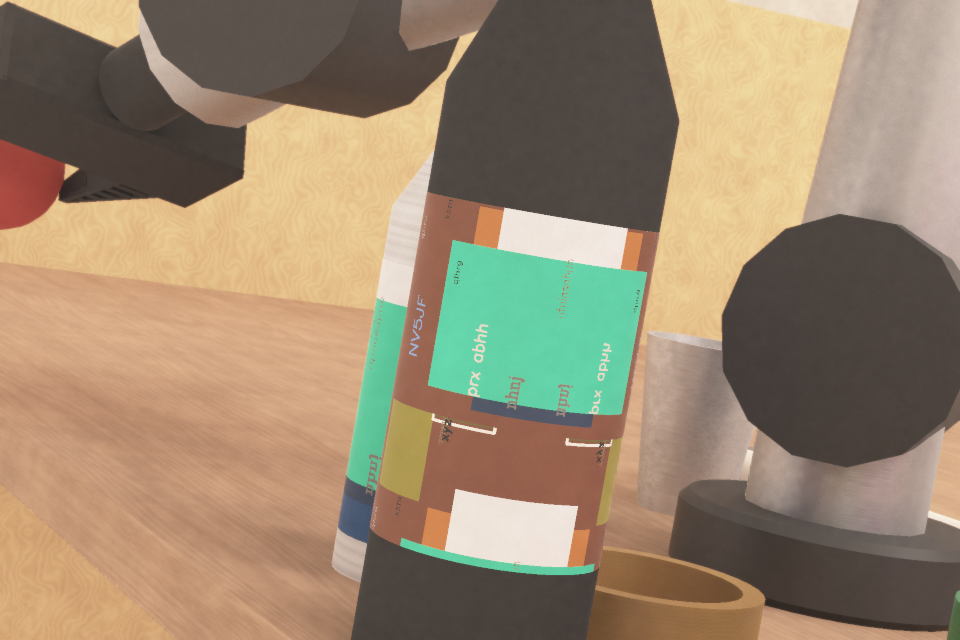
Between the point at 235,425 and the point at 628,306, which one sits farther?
the point at 235,425

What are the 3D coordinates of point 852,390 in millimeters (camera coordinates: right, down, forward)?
(154, 29, 839)

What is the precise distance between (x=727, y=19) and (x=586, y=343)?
4.976ft

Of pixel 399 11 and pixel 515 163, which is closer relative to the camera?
pixel 515 163

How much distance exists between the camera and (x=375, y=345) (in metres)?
0.762

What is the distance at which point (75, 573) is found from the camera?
1.856m

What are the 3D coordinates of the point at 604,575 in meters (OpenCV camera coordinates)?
(0.048, 0.098, 0.778)

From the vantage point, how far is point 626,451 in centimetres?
125.2

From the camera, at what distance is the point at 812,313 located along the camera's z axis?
2.771 feet

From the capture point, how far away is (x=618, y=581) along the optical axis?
779mm

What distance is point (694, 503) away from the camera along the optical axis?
0.878m

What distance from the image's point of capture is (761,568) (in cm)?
84.3

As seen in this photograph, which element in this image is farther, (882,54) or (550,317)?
(882,54)

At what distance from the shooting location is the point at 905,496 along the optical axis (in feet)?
2.842

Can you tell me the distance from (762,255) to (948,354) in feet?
0.286

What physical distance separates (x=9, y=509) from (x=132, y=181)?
878 mm

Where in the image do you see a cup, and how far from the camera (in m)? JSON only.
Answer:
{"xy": [687, 420], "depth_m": 1.026}

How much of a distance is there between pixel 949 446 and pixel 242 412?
0.701 metres
